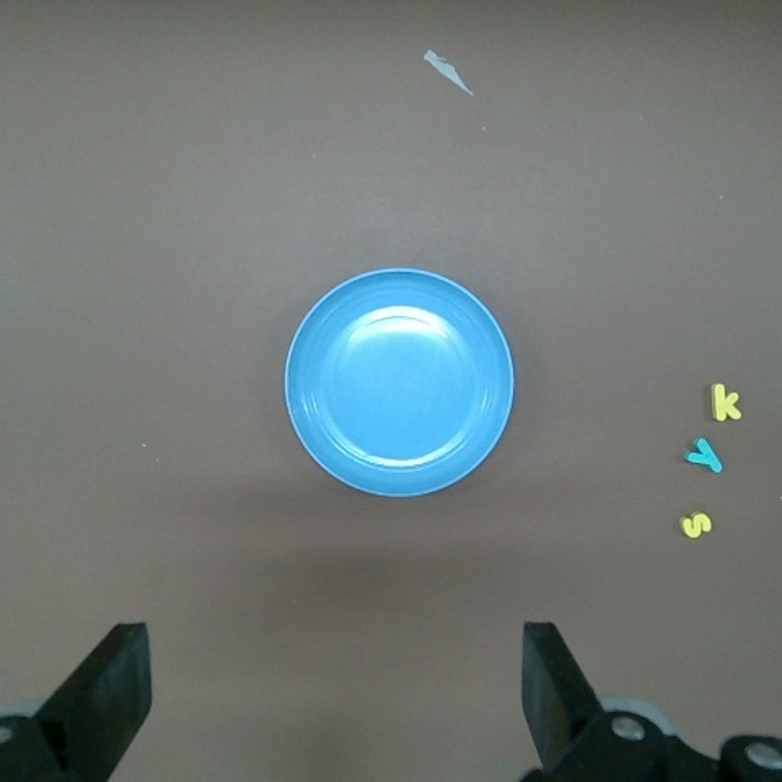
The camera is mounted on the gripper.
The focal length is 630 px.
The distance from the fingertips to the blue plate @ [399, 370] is 40.9 centimeters.
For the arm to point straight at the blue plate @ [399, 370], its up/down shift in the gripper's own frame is 5.1 centimeters up.
